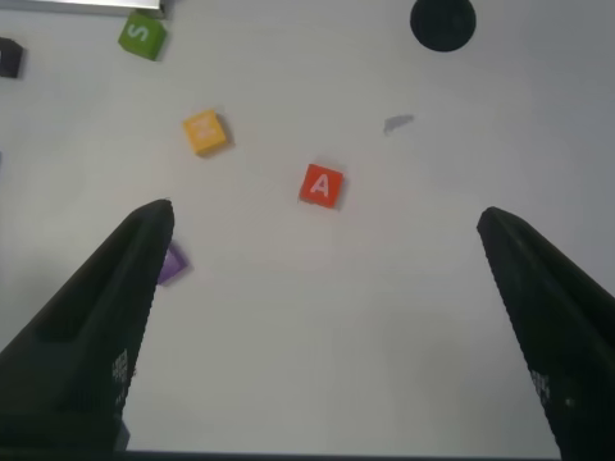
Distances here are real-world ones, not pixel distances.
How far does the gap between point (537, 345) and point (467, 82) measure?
32.9 centimetres

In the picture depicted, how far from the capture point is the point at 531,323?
100 millimetres

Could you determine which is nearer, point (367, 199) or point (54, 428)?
point (54, 428)

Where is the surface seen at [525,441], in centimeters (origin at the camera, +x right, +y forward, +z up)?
(18.3, 34.9, -17.6)

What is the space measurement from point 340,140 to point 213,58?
13.4 centimetres

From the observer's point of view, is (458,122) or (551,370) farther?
(458,122)

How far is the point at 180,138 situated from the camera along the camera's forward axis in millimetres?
361

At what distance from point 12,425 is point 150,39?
14.19 inches

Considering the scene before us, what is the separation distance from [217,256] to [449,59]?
0.268 m

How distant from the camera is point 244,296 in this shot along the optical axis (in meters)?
0.352

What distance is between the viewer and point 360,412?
0.347m

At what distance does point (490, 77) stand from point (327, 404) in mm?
318

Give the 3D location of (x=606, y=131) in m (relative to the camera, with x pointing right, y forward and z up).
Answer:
(0.264, 0.374, 0.088)

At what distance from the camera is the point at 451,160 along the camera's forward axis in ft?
1.206

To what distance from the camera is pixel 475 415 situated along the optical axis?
0.350 meters

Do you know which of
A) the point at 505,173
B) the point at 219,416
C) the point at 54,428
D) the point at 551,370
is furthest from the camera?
the point at 505,173

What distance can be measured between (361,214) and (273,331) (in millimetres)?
125

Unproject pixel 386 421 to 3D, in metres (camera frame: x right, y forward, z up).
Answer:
(0.066, 0.347, -0.160)

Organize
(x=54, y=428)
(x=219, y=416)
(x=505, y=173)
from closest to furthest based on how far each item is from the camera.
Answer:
(x=54, y=428)
(x=219, y=416)
(x=505, y=173)

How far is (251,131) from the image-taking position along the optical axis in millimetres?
364

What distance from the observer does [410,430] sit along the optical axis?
34.7cm

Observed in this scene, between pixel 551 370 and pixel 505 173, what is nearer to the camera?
pixel 551 370

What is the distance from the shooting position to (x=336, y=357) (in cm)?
35.0
